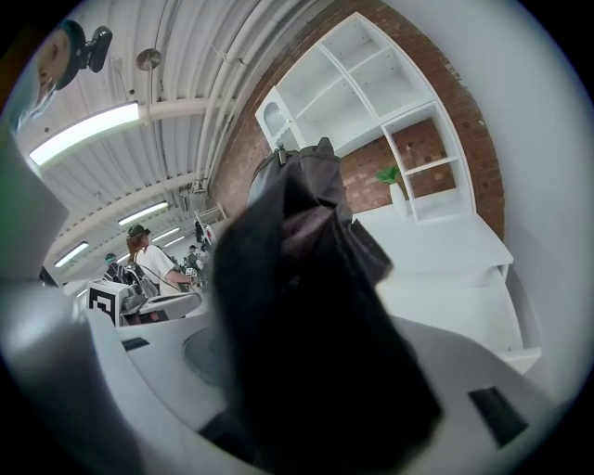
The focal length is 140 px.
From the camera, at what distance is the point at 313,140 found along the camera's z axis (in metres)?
0.817

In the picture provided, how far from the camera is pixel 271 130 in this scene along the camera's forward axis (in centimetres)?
89.7

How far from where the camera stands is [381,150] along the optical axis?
76.8 centimetres

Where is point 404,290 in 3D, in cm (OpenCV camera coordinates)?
(31.7, 16.3, 34.5)

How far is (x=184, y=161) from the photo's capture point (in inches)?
85.65

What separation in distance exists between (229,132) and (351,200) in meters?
2.050

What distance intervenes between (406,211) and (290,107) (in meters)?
1.003

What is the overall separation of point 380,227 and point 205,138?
234.1 cm

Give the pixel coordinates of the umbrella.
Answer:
[312,306]

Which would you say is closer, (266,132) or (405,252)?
(405,252)

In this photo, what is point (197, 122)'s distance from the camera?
1512 mm

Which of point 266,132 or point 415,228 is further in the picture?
point 266,132

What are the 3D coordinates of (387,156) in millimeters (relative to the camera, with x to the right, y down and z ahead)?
(590, -530, 762)

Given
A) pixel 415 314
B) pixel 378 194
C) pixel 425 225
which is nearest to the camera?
pixel 415 314

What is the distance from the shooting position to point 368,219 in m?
0.975

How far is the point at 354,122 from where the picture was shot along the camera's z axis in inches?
29.25

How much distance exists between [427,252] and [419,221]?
27.1 centimetres

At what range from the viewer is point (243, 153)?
5.778 feet
